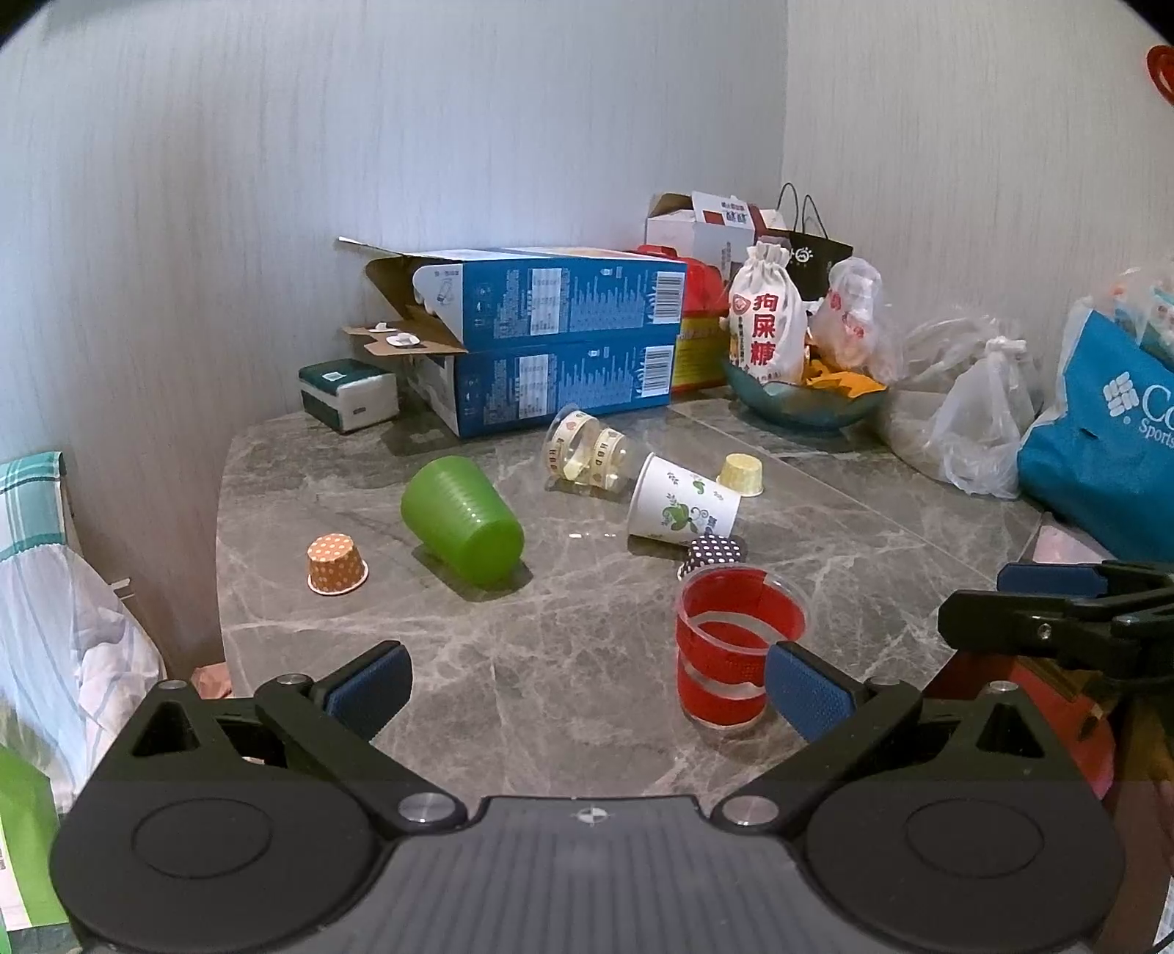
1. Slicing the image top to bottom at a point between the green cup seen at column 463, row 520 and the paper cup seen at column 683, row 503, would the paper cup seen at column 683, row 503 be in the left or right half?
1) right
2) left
1) right
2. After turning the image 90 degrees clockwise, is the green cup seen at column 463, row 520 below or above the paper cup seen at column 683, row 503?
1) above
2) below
1) above
